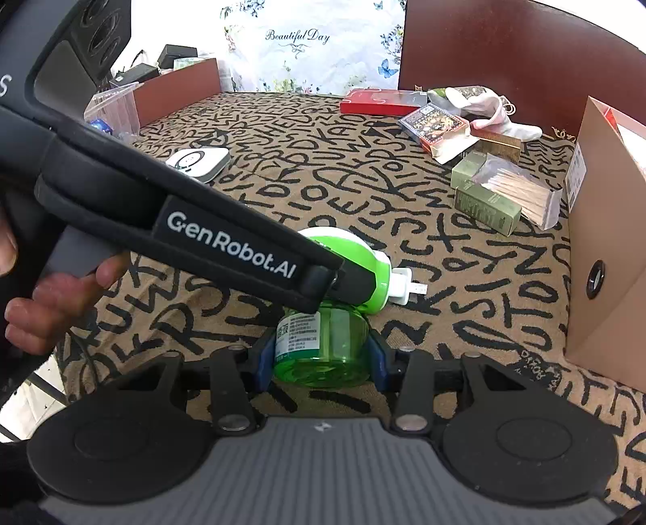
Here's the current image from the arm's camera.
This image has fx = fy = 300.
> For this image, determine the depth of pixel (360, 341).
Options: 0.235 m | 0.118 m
0.118 m
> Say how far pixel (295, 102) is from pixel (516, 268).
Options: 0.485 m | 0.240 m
0.485 m
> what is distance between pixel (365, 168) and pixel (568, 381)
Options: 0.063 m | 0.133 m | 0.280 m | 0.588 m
0.280 m
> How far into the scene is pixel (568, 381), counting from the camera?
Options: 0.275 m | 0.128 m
0.128 m
